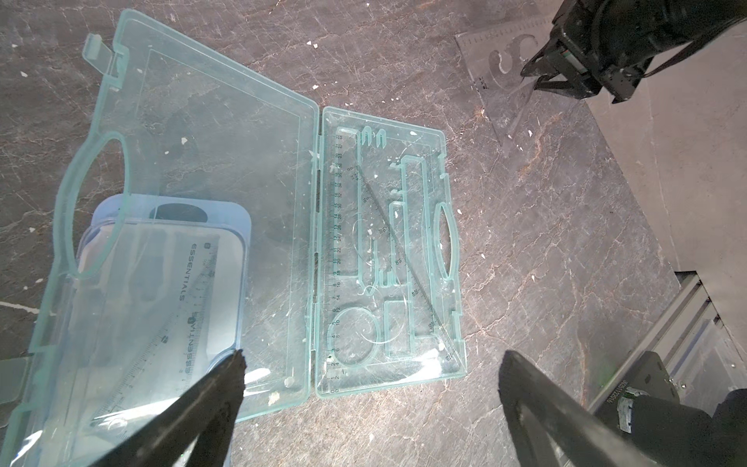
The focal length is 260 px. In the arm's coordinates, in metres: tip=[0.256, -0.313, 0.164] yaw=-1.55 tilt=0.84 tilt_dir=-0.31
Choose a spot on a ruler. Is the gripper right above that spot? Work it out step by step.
Ruler: pixel (169, 364)
Where the gripper would land: (314, 338)
Error right in the picture ≈ -0.097 m
Error up in the picture ≈ -0.011 m
Picture right, in the arm's axes = (cos(yaw), sin(yaw)) = (cos(-1.55), sin(-1.55)) = (0.021, -1.000)
Picture up, in the arm's axes = (-sin(yaw), cos(yaw)) = (1.000, 0.021)
Move = error right × picture right + error up × picture up = -0.097 × (0.021, -1.000) + (-0.011) × (1.000, 0.021) = (-0.013, 0.097) m
Target = tip + move = (0.256, -0.313) + (-0.013, 0.097) = (0.243, -0.216) m
Distance to move = √((-0.013)² + 0.097²) = 0.098 m
Lined up (within 0.02 m)? 0.098 ≥ 0.02, so no
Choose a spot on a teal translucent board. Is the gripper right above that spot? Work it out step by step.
Teal translucent board: pixel (265, 244)
Where the gripper would land: (314, 338)
Error right in the picture ≈ -0.048 m
Error up in the picture ≈ 0.074 m
Picture right, in the arm's axes = (cos(yaw), sin(yaw)) = (cos(-1.55), sin(-1.55)) = (0.021, -1.000)
Picture up, in the arm's axes = (-sin(yaw), cos(yaw)) = (1.000, 0.021)
Move = error right × picture right + error up × picture up = -0.048 × (0.021, -1.000) + 0.074 × (1.000, 0.021) = (0.073, 0.050) m
Target = tip + move = (0.256, -0.313) + (0.073, 0.050) = (0.329, -0.263) m
Distance to move = √(0.073² + 0.050²) = 0.088 m
Lined up (within 0.02 m)? 0.088 ≥ 0.02, so no
